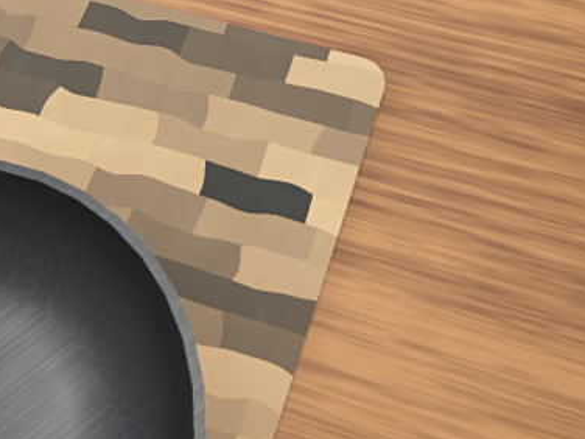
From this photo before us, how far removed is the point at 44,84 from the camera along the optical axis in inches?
9.38

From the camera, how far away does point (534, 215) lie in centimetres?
22.5

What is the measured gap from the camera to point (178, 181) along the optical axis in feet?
0.742

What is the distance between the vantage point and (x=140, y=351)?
0.194 m

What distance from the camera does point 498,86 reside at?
0.787ft

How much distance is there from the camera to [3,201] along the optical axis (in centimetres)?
19.9

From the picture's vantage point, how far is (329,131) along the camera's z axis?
0.761 feet

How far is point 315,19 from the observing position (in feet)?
0.815

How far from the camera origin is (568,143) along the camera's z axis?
0.233 m
